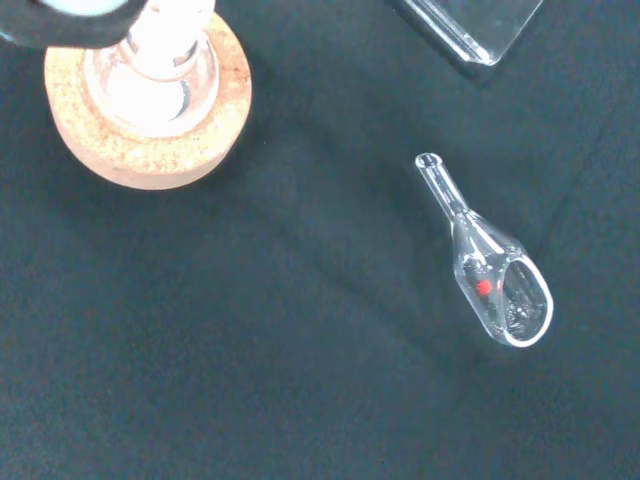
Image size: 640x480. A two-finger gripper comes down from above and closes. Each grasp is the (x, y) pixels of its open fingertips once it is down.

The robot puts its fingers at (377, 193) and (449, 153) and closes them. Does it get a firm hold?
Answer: No

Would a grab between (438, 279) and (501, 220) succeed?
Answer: Yes

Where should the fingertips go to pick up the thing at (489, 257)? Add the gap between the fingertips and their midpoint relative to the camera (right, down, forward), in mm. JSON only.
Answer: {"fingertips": [[439, 276], [503, 223]], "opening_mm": 48, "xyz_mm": [75, 4, 306]}

